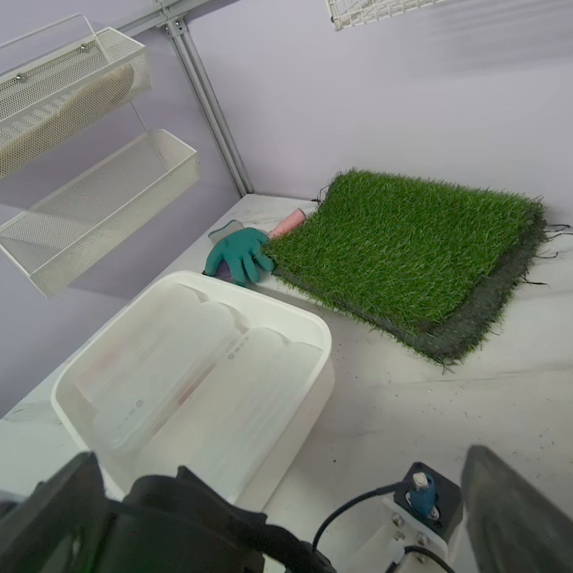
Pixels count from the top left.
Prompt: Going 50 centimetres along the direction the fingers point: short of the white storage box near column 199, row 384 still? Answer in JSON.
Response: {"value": false}

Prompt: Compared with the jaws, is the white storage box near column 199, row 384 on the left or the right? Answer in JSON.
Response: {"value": "left"}

